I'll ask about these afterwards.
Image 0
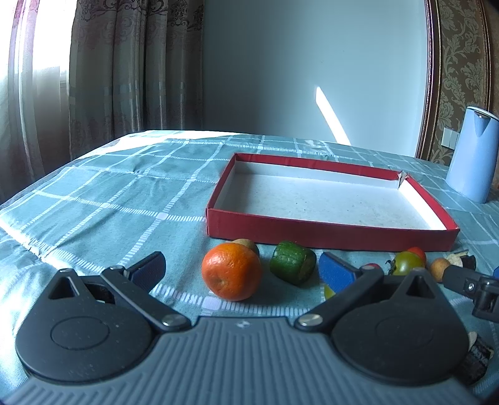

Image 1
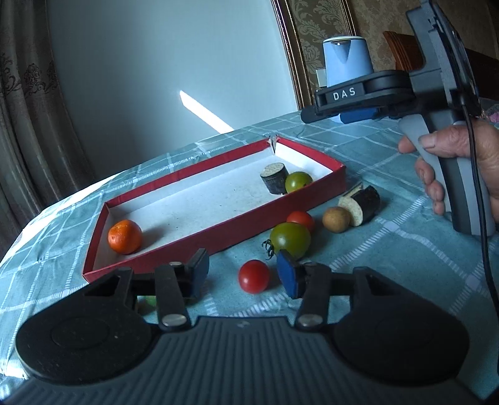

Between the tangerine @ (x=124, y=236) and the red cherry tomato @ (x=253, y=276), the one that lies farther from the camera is the tangerine.
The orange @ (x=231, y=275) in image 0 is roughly 4 cm across.
